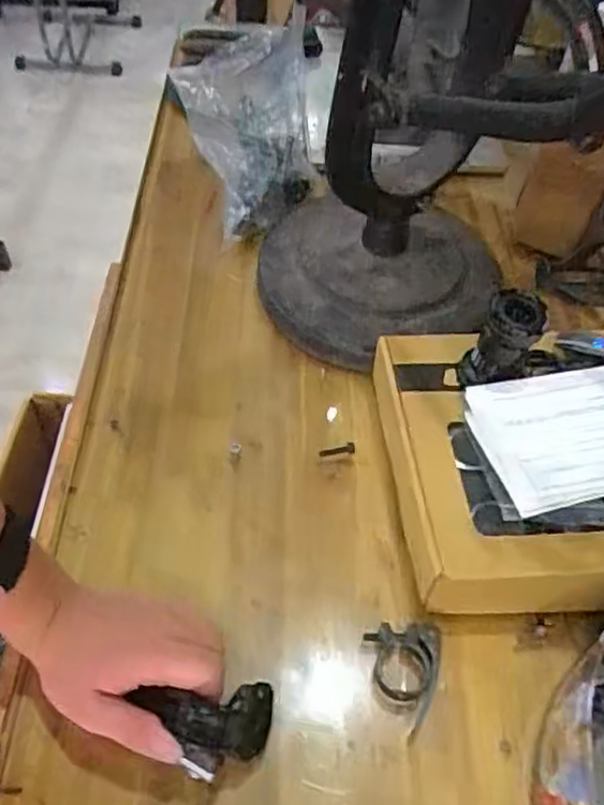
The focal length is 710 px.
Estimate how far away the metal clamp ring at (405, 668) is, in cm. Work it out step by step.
Edges: (410, 622), (410, 740)
True span ≈ 8.0 cm
Span in the image = 740 - 622 = 118 px
Depth = focal length · true span / span in the image = 710 · 8.0 / 118 = 48.1 cm
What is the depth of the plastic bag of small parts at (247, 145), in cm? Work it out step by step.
Edges: (225, 42), (288, 208)
True span ≈ 19.1 cm
Span in the image = √((288 - 225)² + (208 - 42)²) = 178 px
Depth = focal length · true span / span in the image = 710 · 19.1 / 178 = 76.2 cm
